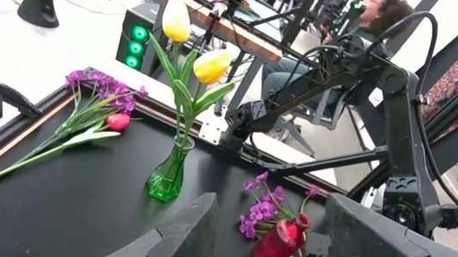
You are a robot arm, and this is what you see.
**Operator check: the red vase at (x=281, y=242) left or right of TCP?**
Right

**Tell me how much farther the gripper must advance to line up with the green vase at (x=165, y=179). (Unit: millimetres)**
Approximately 366 mm

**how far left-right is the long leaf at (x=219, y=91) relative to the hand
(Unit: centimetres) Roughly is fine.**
5 cm to the left

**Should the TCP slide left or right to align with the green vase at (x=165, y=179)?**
Left

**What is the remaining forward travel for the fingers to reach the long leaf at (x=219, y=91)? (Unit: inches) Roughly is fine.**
Approximately 10 in

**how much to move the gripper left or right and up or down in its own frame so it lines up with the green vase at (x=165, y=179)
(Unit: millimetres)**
162 mm to the left; 152 mm down

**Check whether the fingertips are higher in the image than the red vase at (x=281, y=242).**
Yes

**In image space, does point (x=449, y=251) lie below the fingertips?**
Yes

